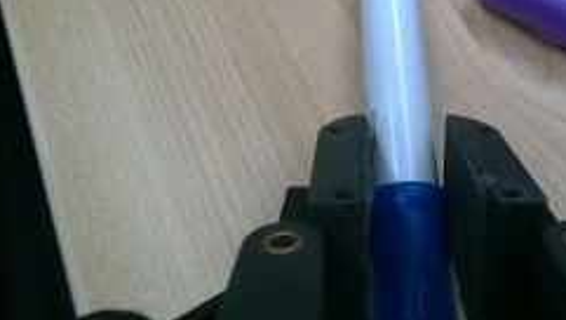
Question: Depth to the blue marker located at (395,62), please. (Unit: m) Reply in plain English.
Answer: About 0.094 m from the camera.

Question: distance from the blue marker located at (395,62) to the spot at (482,215), in m? Reply in plain English.
Answer: approx 0.037 m

Question: depth from camera for the spot at (179,8)
(Unit: m) Reply in plain English.
Answer: That's 0.141 m.

Question: How far does the spot at (149,29) lie from the point of view of this shot, in m? Reply in plain English.
Answer: Somewhere near 0.140 m.

Question: Which is further into the scene, the spot at (210,196) or the spot at (482,215)? Reply in plain English.
Answer: I'd go with the spot at (210,196).

